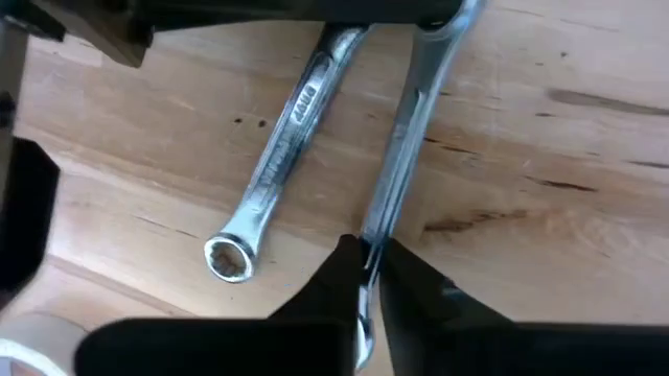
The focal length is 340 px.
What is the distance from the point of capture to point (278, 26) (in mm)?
97

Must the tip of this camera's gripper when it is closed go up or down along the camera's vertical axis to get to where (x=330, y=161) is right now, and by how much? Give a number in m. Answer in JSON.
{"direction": "up", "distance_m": 0.027}

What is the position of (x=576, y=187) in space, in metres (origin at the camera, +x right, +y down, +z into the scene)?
(0.065, -0.001, 0.090)

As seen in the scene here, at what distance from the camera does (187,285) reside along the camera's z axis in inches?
5.03

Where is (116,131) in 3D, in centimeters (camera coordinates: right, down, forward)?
(-7.7, -2.1, 11.7)

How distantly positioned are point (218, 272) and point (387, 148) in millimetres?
72

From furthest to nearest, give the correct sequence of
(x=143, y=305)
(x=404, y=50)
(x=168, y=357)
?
1. (x=143, y=305)
2. (x=404, y=50)
3. (x=168, y=357)

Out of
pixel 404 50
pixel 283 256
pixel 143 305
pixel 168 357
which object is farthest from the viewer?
pixel 143 305

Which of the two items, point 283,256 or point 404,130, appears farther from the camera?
point 283,256

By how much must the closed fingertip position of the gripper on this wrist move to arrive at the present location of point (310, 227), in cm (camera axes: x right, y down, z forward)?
(-1.8, -0.6, 0.1)

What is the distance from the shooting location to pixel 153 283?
0.13 m

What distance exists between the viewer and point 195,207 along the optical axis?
118 mm

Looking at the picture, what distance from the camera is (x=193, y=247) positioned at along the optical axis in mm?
123

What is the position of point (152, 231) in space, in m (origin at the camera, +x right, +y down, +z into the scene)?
(-0.068, 0.016, 0.125)

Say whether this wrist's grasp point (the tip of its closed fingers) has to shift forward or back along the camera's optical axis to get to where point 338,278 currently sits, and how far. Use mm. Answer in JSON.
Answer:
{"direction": "back", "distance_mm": 36}

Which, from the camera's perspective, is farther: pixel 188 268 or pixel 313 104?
pixel 188 268

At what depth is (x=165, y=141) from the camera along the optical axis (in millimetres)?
114

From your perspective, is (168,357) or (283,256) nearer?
(168,357)

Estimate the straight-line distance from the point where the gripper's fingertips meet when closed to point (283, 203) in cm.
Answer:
3.1

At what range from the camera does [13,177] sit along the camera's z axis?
0.07 m

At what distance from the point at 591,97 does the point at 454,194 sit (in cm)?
4.1

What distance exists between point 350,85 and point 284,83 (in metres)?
0.02

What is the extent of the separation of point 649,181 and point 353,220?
0.08 metres

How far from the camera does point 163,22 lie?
0.07 m

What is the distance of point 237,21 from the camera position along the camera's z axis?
76mm

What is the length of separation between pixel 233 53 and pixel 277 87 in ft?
0.06

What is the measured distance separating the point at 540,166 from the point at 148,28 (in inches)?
4.04
